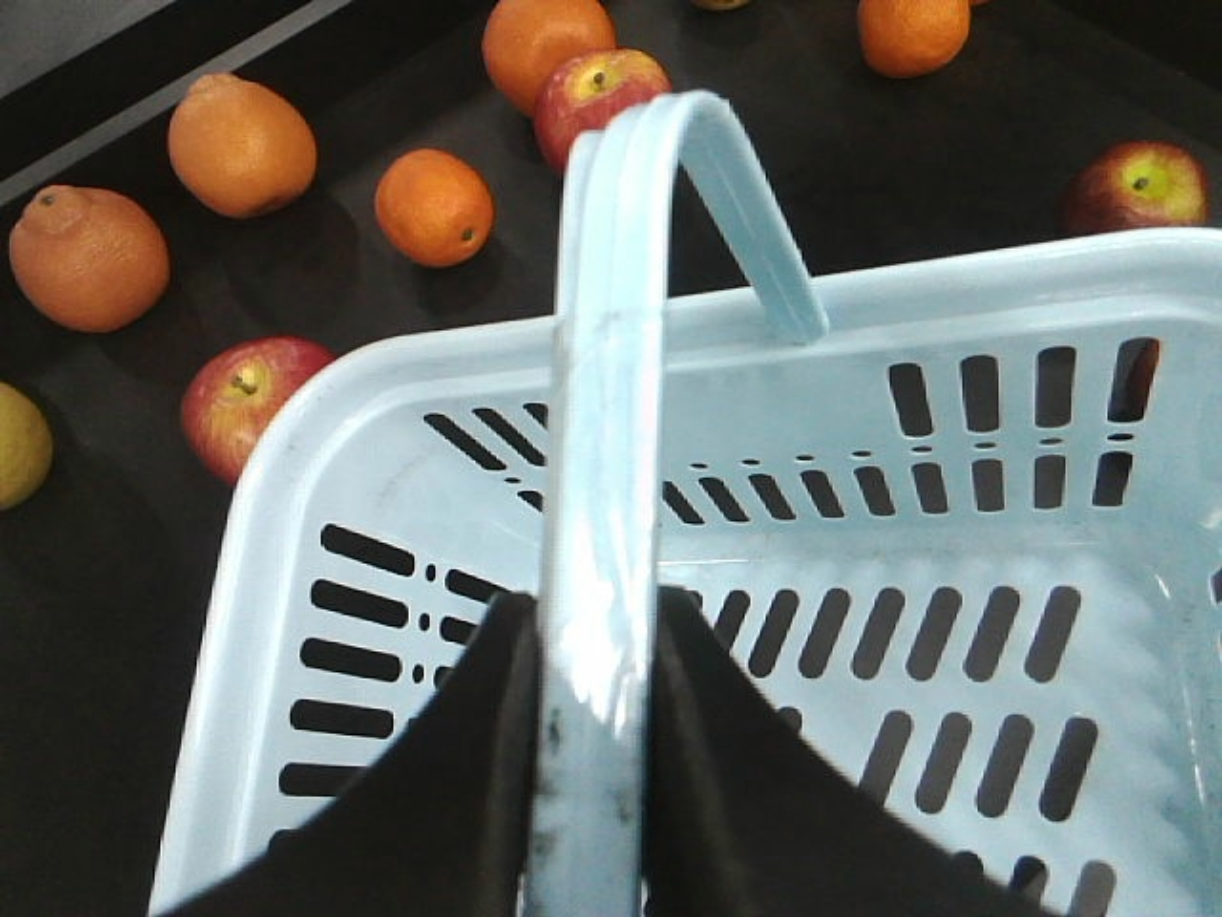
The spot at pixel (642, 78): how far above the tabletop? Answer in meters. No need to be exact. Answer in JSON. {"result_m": 0.07}
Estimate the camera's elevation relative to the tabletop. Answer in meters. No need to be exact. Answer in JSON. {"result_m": 0.47}
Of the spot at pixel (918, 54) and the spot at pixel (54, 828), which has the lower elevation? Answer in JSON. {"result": "spot at pixel (54, 828)"}
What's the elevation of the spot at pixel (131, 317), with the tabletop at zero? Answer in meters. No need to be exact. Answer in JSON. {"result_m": 0.02}
